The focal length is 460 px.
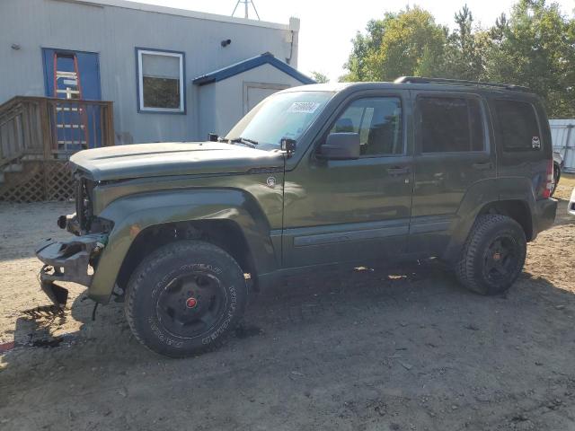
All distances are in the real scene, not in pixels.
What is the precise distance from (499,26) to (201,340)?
3977cm

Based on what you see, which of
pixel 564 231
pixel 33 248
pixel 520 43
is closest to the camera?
pixel 33 248

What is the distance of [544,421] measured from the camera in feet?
9.14

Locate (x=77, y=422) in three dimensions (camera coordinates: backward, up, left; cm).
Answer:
(-268, -120, 122)

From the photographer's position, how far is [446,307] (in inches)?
176

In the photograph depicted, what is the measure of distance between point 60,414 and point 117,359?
2.20 ft

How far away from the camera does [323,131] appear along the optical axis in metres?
3.76

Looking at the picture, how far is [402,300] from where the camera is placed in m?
4.62

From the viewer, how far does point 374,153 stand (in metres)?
4.03

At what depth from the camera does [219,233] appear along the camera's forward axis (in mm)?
3689

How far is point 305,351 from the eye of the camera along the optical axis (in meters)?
3.57

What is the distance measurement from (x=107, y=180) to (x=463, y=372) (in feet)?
9.30

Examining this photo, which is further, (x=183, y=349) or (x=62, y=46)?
(x=62, y=46)

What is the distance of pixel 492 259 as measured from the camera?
15.5 feet

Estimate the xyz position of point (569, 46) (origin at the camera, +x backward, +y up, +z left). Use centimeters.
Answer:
(-2803, 1028, -1710)

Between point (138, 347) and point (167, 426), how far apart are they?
3.40 ft

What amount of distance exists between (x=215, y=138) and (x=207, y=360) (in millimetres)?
2552

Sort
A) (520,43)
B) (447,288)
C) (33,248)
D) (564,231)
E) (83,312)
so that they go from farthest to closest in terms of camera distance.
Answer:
(520,43), (564,231), (33,248), (447,288), (83,312)

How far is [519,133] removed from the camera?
4.79 meters

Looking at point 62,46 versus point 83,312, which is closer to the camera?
point 83,312

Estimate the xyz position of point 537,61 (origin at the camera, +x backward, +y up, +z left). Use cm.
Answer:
(-2905, 969, -1574)

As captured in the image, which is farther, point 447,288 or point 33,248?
point 33,248

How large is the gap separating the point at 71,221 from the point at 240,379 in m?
1.95
